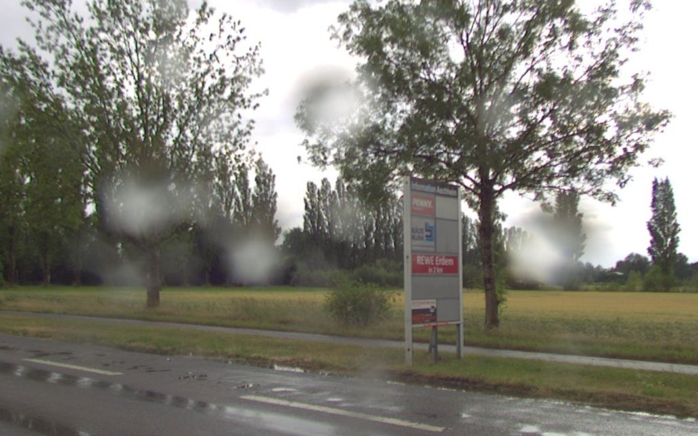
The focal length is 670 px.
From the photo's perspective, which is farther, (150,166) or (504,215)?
(150,166)

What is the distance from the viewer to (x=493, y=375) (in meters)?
10.8

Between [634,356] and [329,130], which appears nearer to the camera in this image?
[634,356]

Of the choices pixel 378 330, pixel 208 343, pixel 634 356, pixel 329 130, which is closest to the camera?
pixel 634 356

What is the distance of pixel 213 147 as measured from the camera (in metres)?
28.3

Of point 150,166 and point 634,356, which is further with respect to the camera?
point 150,166

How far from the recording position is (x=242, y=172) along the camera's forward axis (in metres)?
28.4

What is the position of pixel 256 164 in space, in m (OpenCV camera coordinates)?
(-4.35, -2.42, 31.64)

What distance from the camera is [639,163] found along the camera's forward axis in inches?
673

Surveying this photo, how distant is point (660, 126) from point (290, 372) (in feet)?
35.1

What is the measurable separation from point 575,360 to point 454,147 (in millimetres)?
5499

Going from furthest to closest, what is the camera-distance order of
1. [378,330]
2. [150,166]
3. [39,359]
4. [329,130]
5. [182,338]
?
[150,166] → [378,330] → [329,130] → [182,338] → [39,359]

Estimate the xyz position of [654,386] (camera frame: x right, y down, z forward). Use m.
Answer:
(4.39, 2.37, 9.86)

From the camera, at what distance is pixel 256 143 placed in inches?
1248

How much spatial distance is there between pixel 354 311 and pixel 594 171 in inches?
317

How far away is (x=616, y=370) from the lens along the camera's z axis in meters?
11.6

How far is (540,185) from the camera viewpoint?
19284 mm

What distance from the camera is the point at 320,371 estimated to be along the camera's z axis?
40.4 feet

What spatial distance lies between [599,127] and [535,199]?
19.8 ft

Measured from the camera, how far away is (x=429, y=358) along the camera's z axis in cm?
1309

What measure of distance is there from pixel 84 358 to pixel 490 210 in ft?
36.8

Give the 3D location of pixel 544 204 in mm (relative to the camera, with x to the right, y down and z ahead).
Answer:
(6216, -408, 21951)

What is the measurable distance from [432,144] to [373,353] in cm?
536
